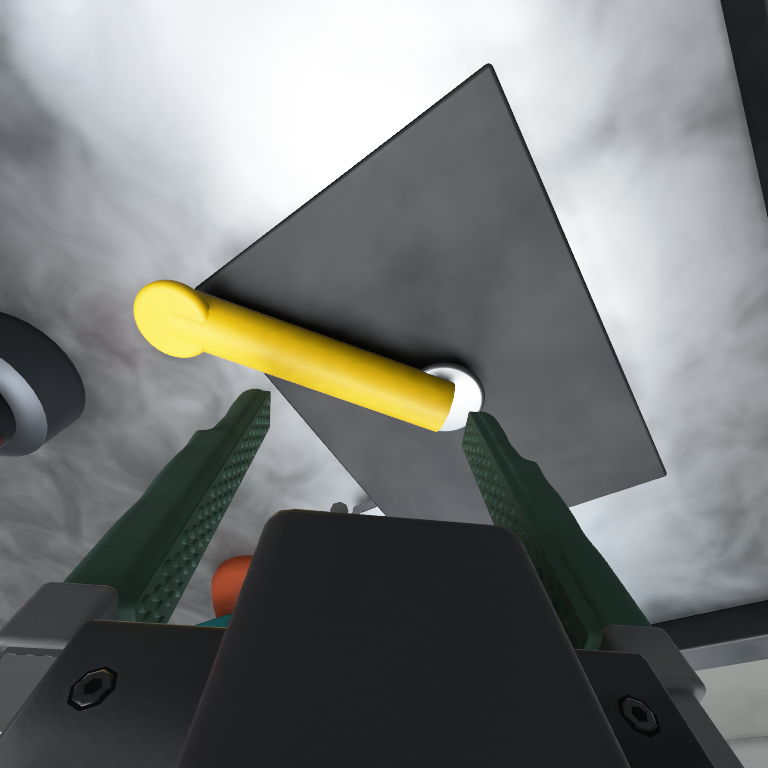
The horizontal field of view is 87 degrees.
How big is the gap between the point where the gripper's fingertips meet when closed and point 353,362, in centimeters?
2.8

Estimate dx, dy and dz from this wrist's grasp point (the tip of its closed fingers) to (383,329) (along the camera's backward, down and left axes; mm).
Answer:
(-30, -41, -6)

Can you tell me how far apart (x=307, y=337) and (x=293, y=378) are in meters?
0.02

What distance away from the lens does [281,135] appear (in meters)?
0.20

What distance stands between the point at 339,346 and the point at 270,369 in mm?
33

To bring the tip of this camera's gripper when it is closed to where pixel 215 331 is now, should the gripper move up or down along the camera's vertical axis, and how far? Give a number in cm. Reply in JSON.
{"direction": "up", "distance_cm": 3.7}

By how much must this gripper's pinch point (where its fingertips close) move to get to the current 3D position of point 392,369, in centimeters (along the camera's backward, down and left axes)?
(-1.7, -2.1, -1.0)

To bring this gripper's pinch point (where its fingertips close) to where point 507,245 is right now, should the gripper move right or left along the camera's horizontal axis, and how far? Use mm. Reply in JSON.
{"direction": "right", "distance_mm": 59}

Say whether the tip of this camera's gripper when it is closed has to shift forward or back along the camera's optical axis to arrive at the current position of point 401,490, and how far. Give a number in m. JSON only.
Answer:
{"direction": "forward", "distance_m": 0.082}

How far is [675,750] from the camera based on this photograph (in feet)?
0.16

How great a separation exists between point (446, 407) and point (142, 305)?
0.14 m

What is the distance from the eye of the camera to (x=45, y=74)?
0.667ft

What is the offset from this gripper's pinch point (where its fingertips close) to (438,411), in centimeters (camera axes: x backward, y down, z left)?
(-1.5, -0.2, -3.1)

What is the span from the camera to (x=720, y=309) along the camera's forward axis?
0.736ft

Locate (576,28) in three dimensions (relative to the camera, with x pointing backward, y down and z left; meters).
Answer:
(-0.173, -0.153, -0.083)

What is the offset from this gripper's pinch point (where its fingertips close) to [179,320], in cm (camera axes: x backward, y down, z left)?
(-0.7, -4.2, 8.2)

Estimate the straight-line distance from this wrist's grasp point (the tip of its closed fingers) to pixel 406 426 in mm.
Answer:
61

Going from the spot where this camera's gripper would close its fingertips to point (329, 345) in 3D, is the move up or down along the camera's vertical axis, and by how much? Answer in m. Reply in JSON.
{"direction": "up", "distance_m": 0.032}

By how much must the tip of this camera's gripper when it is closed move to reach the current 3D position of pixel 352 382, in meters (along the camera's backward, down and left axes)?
(-0.013, -0.015, 0.008)

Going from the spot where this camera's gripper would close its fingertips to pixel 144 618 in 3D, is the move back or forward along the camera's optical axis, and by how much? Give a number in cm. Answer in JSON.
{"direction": "back", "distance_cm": 9.5}
